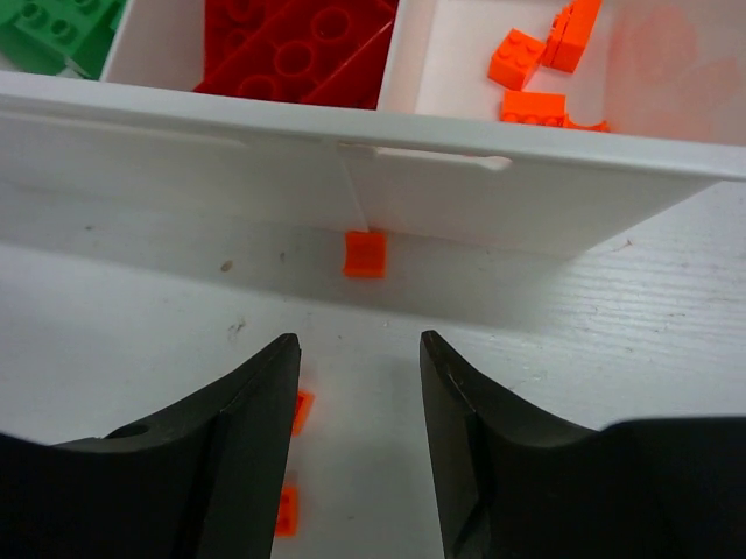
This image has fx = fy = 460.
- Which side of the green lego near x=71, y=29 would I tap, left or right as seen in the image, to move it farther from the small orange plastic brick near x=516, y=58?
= right
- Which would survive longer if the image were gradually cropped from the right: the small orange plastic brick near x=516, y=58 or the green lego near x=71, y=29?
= the green lego
